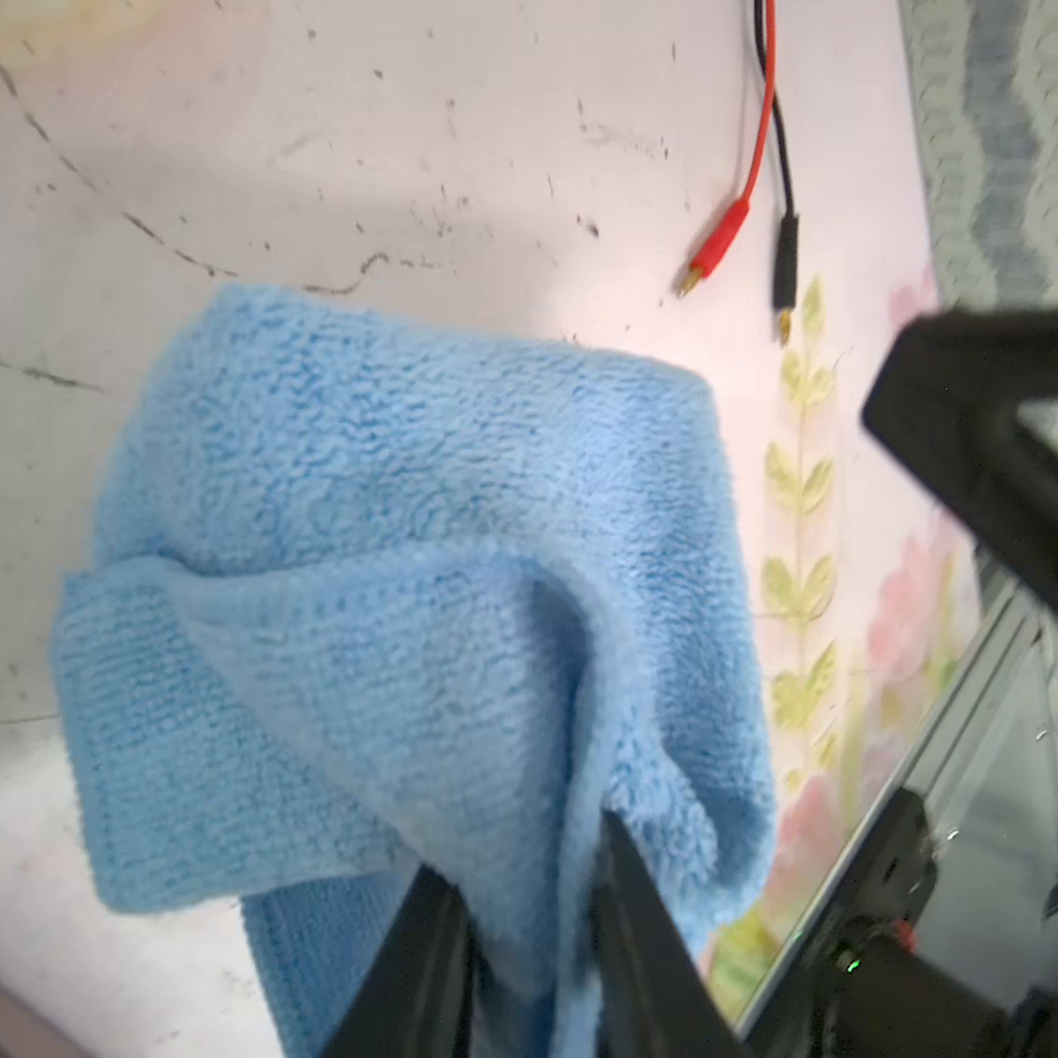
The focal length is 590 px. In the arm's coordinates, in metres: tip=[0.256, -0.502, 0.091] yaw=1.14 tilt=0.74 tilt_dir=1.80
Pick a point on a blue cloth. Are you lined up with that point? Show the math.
Blue cloth: at (405, 641)
Where the gripper would land if lowered straight down: (372, 716)
Gap right in the picture: about -0.024 m, after correcting for the viewing angle (in raw pixels, the point is right of the landing spot)
Gap up in the picture: about 0.037 m
Picture right, in the arm's axes = (cos(yaw), sin(yaw)) = (cos(1.14), sin(1.14)) = (0.418, 0.909)
Picture up, in the arm's axes = (-sin(yaw), cos(yaw)) = (-0.909, 0.418)
Move = gap right * picture right + gap up * picture up = -0.024 * (0.418, 0.909) + 0.037 * (-0.909, 0.418) = (-0.044, -0.006) m
Goal = tip + move = (0.256, -0.502) + (-0.044, -0.006) = (0.212, -0.508) m
Distance to move = sqrt((-0.044)^2 + (-0.006)^2) = 0.044 m
Lined up (within 0.02 m)? 0.044 >= 0.02, so no
